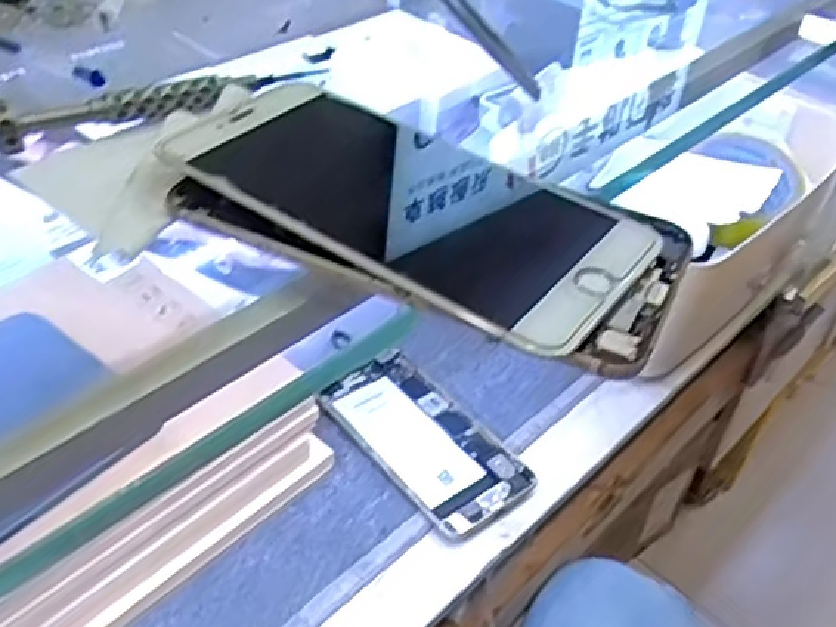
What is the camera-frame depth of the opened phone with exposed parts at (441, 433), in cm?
56.6
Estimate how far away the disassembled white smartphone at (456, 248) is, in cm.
26.7
